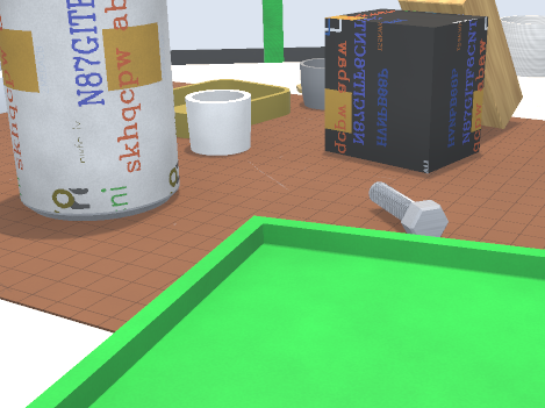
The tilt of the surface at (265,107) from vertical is 0°.
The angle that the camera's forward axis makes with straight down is 70°.
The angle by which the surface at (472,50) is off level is 90°.
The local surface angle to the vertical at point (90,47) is 0°.
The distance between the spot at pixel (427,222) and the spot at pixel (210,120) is 0.166 meters.
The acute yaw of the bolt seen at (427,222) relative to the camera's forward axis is 19°.
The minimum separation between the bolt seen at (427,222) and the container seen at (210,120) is 0.115 meters.
